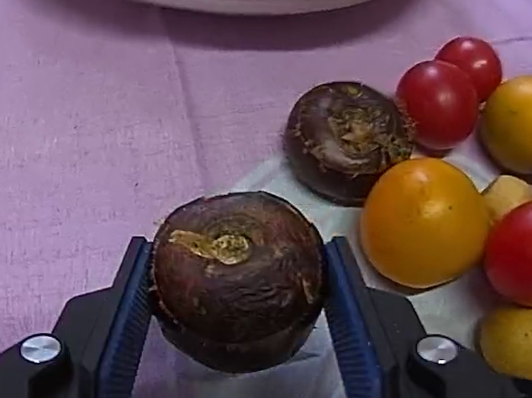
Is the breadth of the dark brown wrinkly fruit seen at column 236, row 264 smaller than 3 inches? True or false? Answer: true
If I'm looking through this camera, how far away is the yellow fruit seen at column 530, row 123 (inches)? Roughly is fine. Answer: Depth: 6 inches.
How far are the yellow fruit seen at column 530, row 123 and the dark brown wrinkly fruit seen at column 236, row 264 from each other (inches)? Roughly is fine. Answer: About 5 inches, straight-line.
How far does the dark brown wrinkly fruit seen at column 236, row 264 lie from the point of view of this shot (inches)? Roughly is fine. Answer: 4 inches from the camera.
